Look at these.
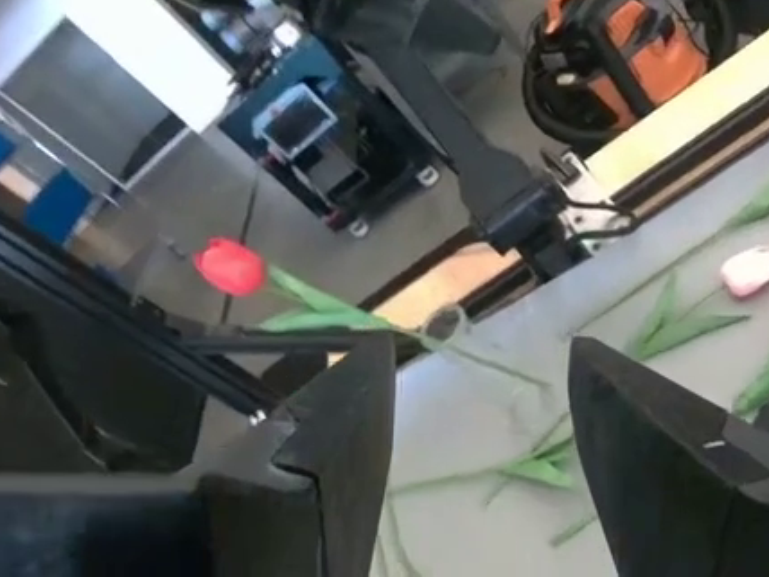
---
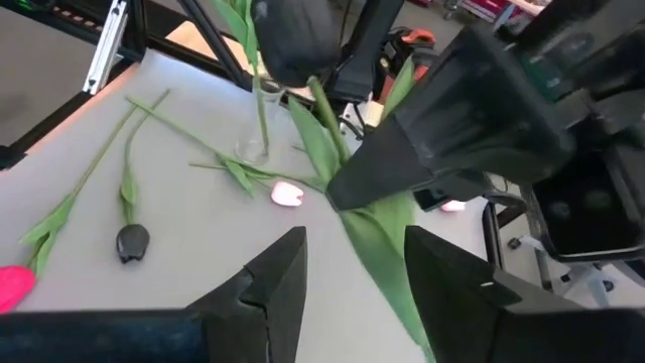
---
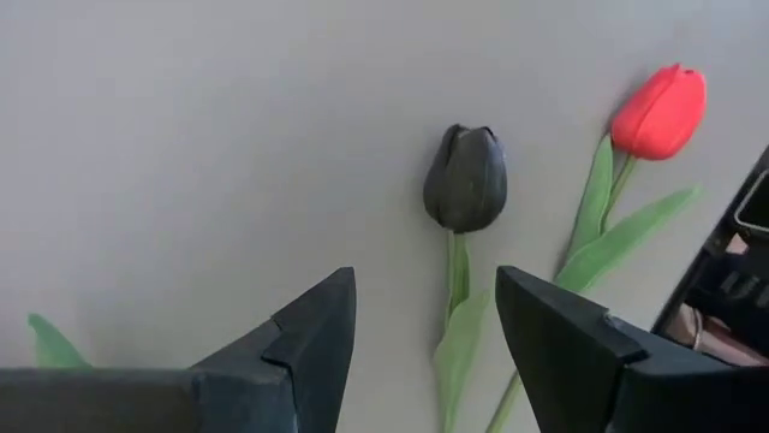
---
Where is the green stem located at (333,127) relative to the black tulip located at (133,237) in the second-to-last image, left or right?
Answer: right
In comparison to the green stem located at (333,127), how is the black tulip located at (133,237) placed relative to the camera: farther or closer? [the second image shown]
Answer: farther
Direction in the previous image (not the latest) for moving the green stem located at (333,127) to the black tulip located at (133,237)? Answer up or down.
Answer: down
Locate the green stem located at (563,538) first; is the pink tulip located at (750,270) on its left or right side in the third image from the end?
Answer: right
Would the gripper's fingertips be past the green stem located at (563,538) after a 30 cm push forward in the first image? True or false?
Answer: true
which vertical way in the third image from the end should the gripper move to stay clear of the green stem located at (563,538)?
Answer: up
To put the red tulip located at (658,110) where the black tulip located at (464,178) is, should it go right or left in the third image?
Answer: left
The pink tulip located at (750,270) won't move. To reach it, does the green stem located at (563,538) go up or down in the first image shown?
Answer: up
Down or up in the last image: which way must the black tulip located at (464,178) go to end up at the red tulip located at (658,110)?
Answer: up
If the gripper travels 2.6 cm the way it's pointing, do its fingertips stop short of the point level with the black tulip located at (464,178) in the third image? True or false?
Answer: true
